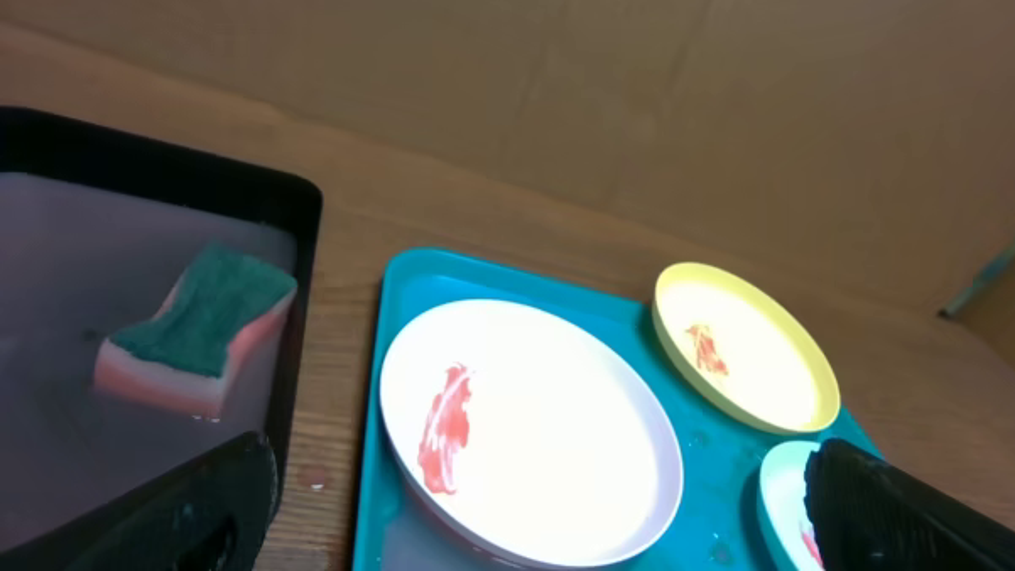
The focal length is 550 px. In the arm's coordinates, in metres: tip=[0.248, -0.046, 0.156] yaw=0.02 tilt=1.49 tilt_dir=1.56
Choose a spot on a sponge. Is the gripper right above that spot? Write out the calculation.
Sponge: pixel (171, 360)
Spot straight below the gripper: below the picture
Error right in the picture ~ -0.115 m
Error up in the picture ~ 0.118 m
Picture right, in the arm's axes = (cos(yaw), sin(yaw)) = (cos(0.02), sin(0.02)) = (1.000, 0.020)
Picture up, in the arm's axes = (-sin(yaw), cos(yaw)) = (-0.020, 1.000)
Move = error right * picture right + error up * picture up = -0.115 * (1.000, 0.020) + 0.118 * (-0.020, 1.000) = (-0.117, 0.116) m
Goal = tip + move = (0.248, -0.046) + (-0.117, 0.116) = (0.131, 0.070) m
Length of the move = sqrt((-0.117)**2 + 0.116**2) = 0.165 m
Lined up (within 0.02 m)? 0.165 >= 0.02, so no
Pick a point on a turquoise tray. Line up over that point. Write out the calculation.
Turquoise tray: pixel (433, 277)
Spot straight below the gripper: below the picture
Error right in the picture ~ -0.016 m
Error up in the picture ~ 0.288 m
Picture right, in the arm's axes = (cos(yaw), sin(yaw)) = (cos(0.02), sin(0.02)) = (1.000, 0.020)
Picture up, in the arm's axes = (-sin(yaw), cos(yaw)) = (-0.020, 1.000)
Move = error right * picture right + error up * picture up = -0.016 * (1.000, 0.020) + 0.288 * (-0.020, 1.000) = (-0.022, 0.288) m
Goal = tip + move = (0.248, -0.046) + (-0.022, 0.288) = (0.226, 0.242) m
Length of the move = sqrt((-0.022)**2 + 0.288**2) = 0.289 m
Already lined up (within 0.02 m)? 0.289 >= 0.02, so no
